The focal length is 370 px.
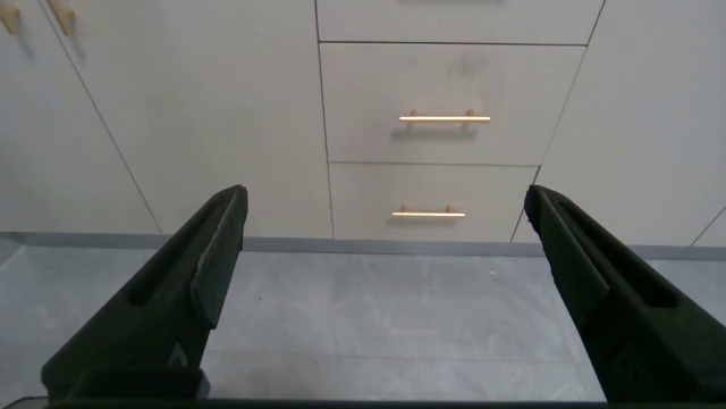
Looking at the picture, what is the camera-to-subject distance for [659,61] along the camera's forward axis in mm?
569

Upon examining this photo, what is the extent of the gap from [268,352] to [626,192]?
2.632 feet

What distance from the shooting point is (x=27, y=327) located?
2.615 ft

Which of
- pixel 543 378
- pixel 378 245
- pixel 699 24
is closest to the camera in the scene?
pixel 699 24

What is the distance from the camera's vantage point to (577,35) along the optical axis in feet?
1.782

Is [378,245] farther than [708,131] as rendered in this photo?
Yes

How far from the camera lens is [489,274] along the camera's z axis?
0.888 metres

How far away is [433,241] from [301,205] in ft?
1.062

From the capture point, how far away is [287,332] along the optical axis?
78.5 centimetres

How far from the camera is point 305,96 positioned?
62.1 centimetres

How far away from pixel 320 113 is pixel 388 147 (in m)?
0.139

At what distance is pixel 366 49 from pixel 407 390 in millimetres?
607

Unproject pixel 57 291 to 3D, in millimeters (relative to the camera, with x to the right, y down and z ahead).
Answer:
(-700, 204, 857)

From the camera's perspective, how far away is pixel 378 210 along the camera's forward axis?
31.66 inches

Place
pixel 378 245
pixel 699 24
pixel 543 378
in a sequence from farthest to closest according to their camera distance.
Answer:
pixel 378 245 → pixel 543 378 → pixel 699 24

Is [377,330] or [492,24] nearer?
[492,24]

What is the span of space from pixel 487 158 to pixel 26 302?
1050 mm

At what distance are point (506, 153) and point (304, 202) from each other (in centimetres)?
41.4

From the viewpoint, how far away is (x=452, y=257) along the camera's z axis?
925 millimetres

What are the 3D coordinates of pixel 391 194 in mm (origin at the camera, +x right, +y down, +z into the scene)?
(65, -18, 771)

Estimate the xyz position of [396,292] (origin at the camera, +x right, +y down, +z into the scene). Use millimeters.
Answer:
(83, 204, 854)

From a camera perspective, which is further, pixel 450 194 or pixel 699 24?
pixel 450 194

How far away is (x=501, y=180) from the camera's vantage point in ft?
2.421
